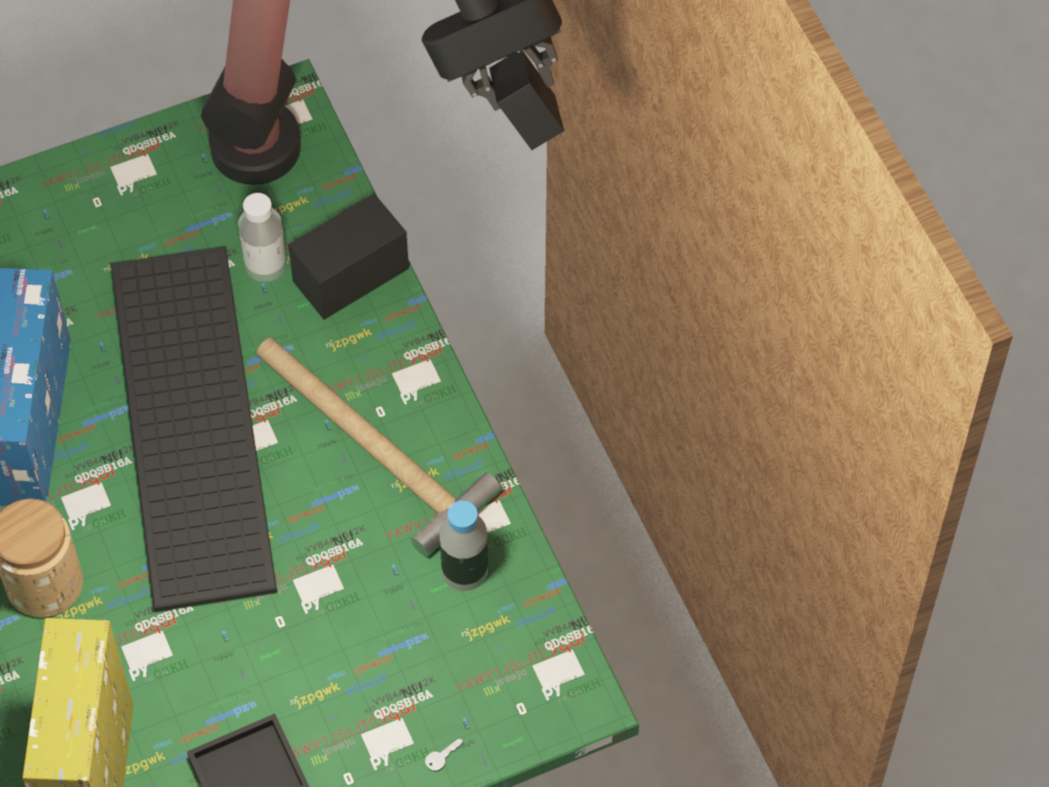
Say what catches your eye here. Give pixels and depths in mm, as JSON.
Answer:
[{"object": "box", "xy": [526, 100], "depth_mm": 2935}]

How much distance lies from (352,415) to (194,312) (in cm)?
22.7

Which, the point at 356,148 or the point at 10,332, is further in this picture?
the point at 356,148

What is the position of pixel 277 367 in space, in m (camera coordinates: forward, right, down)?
(3.100, -0.270, -0.028)

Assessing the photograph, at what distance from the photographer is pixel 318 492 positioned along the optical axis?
304.5cm

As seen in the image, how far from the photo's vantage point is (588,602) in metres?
3.921

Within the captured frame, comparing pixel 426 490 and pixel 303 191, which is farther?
pixel 303 191

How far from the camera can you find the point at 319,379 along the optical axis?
10.144 feet

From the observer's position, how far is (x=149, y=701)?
9.590 feet

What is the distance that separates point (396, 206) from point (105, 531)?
132.3cm

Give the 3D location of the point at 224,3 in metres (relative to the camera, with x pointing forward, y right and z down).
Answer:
(4.438, -0.470, -0.611)

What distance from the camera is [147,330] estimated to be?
312.6cm

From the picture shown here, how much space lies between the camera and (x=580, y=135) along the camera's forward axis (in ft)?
11.628

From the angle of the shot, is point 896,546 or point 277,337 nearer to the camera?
point 896,546

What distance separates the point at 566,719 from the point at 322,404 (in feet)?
1.466

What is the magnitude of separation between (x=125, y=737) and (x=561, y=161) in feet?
3.709

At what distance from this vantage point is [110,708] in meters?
2.776

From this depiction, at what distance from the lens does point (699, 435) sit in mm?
3520
